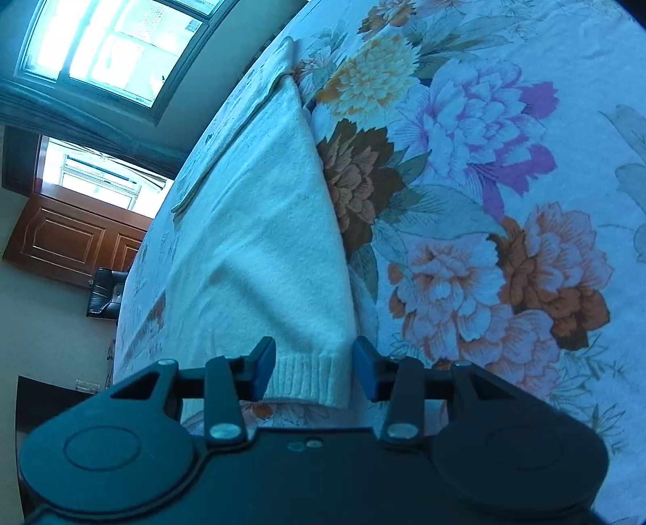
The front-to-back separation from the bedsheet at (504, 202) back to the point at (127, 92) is 151.8 cm.
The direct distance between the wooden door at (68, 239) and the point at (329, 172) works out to 283.2 cm.
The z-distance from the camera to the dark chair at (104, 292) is 193.5 cm.
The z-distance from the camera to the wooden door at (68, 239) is 198.1 cm.
